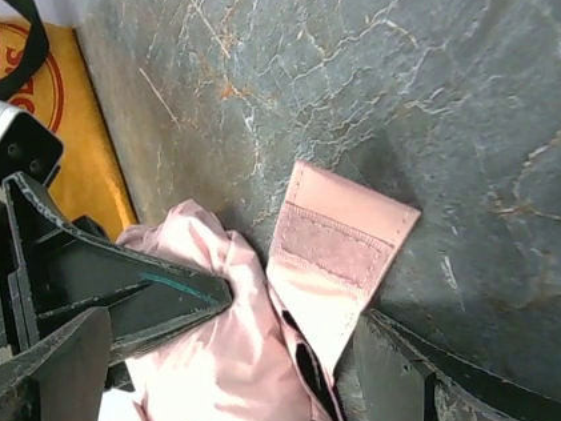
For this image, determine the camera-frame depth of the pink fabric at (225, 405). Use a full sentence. From the viewpoint of this photo, the pink fabric at (225, 405) is 7.5 inches away.
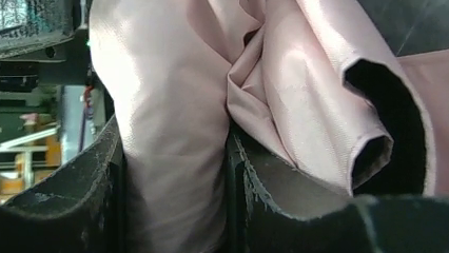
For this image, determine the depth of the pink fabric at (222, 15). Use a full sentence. From the viewpoint of this photo, the pink fabric at (222, 15) is 4.2 inches away.
